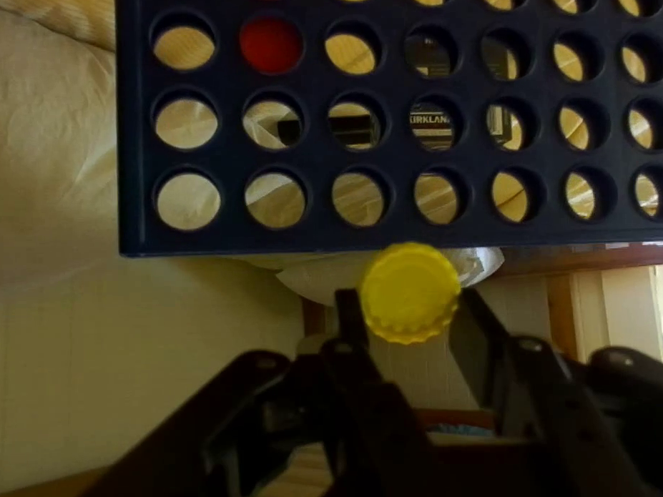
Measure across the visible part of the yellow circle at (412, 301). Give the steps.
Real size ~ 3.3 cm
Edges: (399, 244), (422, 343)
Apparent size = sqrt((422 - 399)**2 + (343 - 244)**2) = 102 px
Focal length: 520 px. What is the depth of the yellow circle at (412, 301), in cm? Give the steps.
Distance from the camera = focal length * real size / apparent size = 520 * 3.3 / 102 = 16.8 cm
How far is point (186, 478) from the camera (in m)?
0.09
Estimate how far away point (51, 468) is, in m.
1.33
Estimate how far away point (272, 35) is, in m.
0.21
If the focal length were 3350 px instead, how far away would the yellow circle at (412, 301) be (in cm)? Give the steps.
Distance from the camera = focal length * real size / apparent size = 3350 * 3.3 / 102 = 108.4 cm
